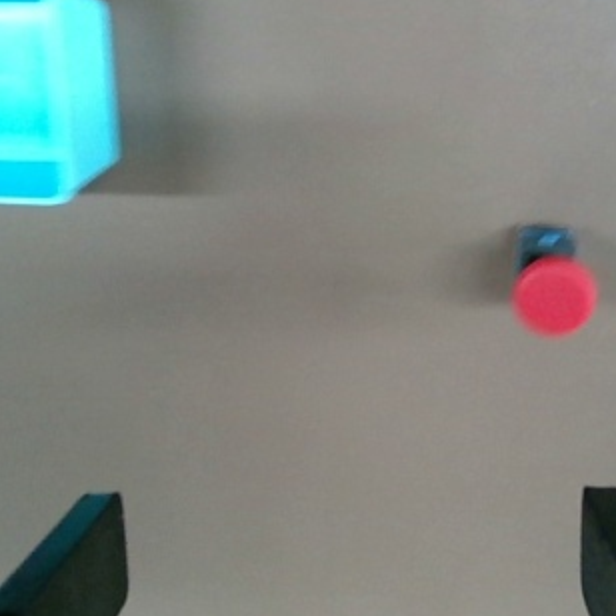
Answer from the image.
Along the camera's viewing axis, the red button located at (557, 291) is 0.363 metres out.
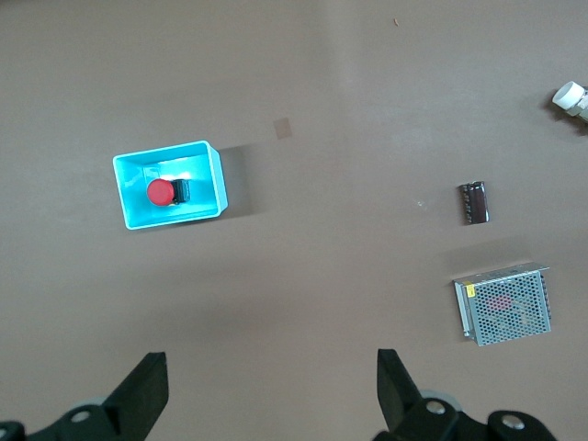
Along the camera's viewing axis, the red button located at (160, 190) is 0.505 metres out.
